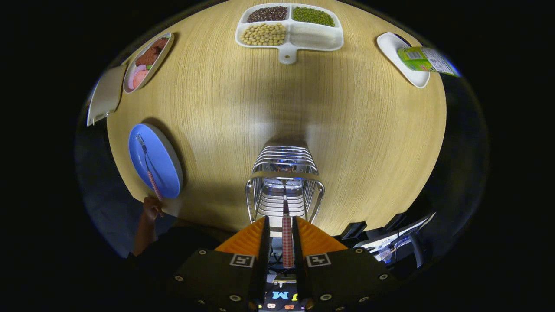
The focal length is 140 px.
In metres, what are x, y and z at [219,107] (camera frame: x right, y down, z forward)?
(-0.094, -0.094, 0.187)

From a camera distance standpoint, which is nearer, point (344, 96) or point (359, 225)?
point (344, 96)

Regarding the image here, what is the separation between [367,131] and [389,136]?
48mm

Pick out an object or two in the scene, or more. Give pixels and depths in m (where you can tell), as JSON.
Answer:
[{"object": "flat white board", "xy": [105, 94]}, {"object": "green packet", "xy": [422, 60]}, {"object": "blue plate", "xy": [158, 162]}, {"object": "table", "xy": [243, 112], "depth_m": 0.190}, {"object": "red-checked handle", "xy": [287, 240]}, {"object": "wire holder", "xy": [283, 186]}]

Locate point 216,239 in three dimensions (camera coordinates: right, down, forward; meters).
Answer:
(-0.182, 0.250, 0.309)

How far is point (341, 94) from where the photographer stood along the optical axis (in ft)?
0.543

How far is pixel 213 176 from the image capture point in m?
0.254

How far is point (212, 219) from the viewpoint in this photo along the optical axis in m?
0.336

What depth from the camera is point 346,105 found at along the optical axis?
0.567 feet

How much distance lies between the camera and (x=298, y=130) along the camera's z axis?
0.651 ft

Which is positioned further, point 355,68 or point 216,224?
point 216,224

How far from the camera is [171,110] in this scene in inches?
7.44

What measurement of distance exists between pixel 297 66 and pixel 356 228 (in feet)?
1.341

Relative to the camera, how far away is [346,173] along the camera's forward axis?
0.227 metres

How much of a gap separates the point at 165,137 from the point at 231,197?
196 mm

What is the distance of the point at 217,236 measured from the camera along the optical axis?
32.6 centimetres

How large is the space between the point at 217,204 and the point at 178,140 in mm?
188

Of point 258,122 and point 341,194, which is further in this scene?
point 341,194
